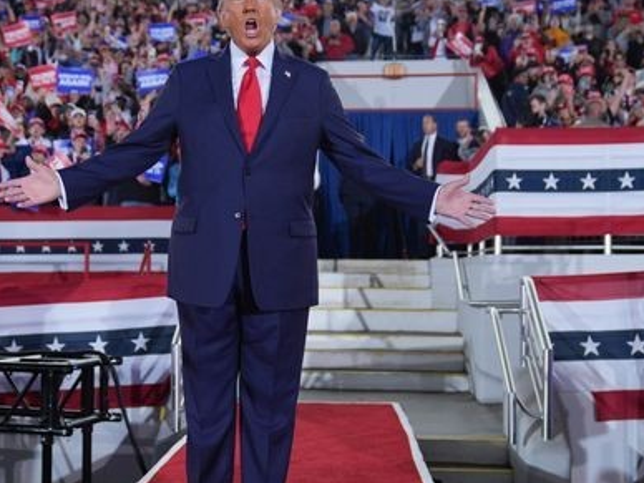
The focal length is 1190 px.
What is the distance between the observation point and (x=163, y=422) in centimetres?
828

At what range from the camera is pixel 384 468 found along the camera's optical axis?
5.66 metres

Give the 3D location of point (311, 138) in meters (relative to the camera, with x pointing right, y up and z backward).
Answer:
(-0.03, 0.28, -3.27)

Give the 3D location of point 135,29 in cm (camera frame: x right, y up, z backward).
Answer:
(-254, 289, -1613)

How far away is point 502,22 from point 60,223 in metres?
6.99

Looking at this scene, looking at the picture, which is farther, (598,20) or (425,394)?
(598,20)

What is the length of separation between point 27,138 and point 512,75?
5813 mm

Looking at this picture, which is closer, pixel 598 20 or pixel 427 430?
pixel 427 430

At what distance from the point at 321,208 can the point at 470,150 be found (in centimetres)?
236

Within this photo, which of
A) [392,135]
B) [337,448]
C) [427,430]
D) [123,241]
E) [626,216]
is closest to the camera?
[337,448]

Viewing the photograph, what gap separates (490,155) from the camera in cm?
970

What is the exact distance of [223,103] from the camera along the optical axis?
322 centimetres

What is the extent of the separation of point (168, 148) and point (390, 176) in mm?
627

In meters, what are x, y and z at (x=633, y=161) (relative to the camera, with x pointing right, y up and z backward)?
(2.41, 0.62, -9.38)

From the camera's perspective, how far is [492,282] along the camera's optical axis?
9.34 meters

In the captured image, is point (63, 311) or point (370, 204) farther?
point (370, 204)

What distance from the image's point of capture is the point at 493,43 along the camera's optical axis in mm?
15366

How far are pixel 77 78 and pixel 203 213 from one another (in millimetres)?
11341

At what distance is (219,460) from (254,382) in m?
0.24

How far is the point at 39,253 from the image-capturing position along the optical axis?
40.7 feet

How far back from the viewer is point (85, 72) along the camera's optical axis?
1407 centimetres

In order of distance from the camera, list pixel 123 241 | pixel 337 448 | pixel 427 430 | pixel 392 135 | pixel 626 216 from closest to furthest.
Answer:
1. pixel 337 448
2. pixel 427 430
3. pixel 626 216
4. pixel 123 241
5. pixel 392 135

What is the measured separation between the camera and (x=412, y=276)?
11213 millimetres
